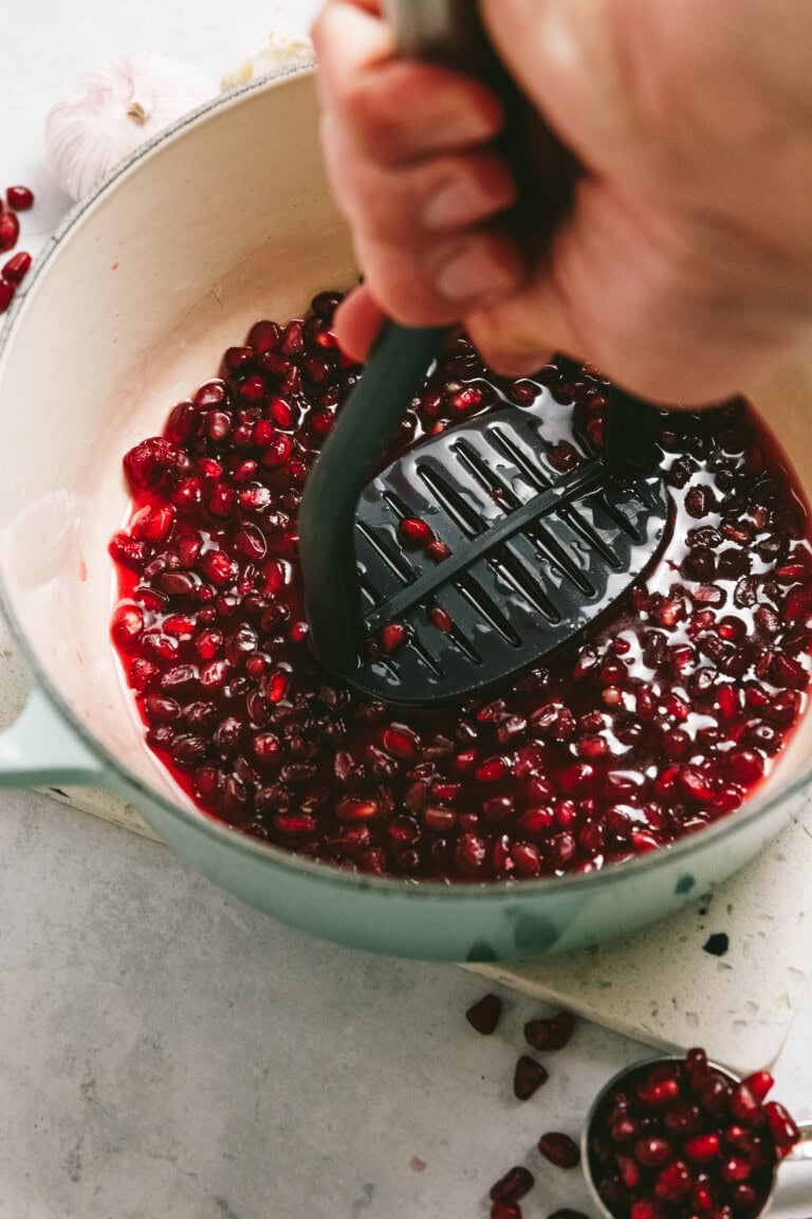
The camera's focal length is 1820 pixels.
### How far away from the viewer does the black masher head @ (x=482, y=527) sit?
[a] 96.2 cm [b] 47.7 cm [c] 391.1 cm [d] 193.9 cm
[b]

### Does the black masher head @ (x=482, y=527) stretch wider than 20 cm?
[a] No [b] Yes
[a]

